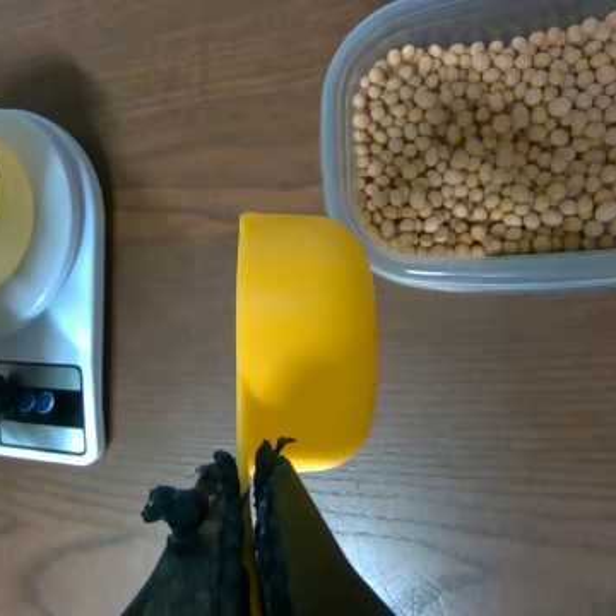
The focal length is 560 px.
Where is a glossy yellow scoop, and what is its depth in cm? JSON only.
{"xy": [307, 307], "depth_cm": 11.0}
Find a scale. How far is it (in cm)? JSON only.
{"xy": [24, 334], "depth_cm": 34.2}
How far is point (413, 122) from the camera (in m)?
0.237
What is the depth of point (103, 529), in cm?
34.4
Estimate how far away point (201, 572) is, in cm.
6.3
